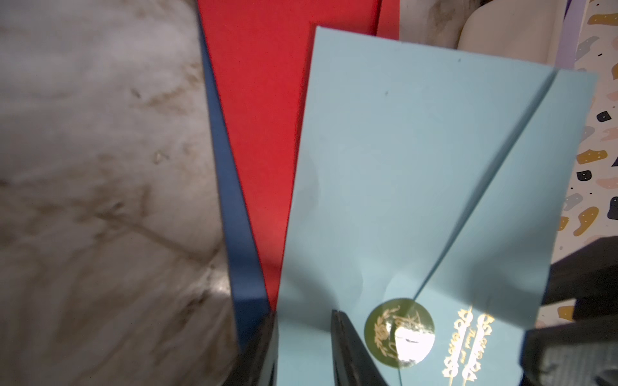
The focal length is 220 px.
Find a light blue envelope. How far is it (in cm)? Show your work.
Pixel: (441, 137)
Opposite edges: (292, 205), (551, 248)
Span in the image = sqrt((551 - 292)**2 + (248 - 205)**2) = 263 px
True span ~ 10.9 cm
Distance from the camera = focal length * true span / span in the image = 220 * 10.9 / 263 = 9.1 cm
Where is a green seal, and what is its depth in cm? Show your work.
Pixel: (400, 330)
Opposite edges: (364, 333), (434, 333)
Span in the image = 434 - 364 = 70 px
True span ~ 3.1 cm
Distance from the camera = focal length * true span / span in the image = 220 * 3.1 / 70 = 9.7 cm
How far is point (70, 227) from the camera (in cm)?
5.4
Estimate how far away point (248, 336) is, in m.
0.088
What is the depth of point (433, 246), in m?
0.092
